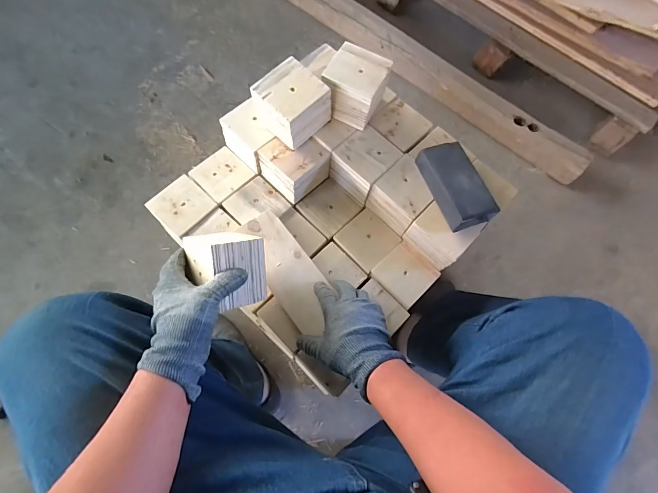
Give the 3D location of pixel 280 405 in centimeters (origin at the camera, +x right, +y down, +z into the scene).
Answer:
(-11.0, 36.1, 78.0)

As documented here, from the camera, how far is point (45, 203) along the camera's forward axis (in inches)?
36.36

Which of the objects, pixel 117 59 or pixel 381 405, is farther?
pixel 117 59

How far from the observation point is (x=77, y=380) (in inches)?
14.30

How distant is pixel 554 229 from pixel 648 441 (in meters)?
0.54

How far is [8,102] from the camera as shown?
40.54 inches

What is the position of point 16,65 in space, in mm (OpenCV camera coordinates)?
(-1012, -588, 1112)

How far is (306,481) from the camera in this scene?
0.34 metres

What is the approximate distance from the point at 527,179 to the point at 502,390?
2.656 feet

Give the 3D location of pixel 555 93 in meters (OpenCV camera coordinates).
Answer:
(0.738, -0.498, 1.116)

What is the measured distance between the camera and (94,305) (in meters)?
0.42

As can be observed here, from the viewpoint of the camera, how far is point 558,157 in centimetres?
100.6

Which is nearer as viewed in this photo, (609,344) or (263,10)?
(609,344)

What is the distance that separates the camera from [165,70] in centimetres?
112.3

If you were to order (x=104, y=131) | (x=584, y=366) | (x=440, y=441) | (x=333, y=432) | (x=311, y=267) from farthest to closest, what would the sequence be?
(x=104, y=131) → (x=333, y=432) → (x=311, y=267) → (x=584, y=366) → (x=440, y=441)

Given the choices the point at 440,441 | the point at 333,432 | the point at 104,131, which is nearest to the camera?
the point at 440,441

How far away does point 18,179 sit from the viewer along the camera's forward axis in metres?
0.95

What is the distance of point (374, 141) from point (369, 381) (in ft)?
1.29

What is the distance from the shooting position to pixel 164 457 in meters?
0.34

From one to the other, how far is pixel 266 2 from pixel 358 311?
49.99 inches

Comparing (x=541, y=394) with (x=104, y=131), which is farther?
(x=104, y=131)

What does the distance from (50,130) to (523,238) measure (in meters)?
1.42

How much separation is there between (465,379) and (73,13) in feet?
5.43
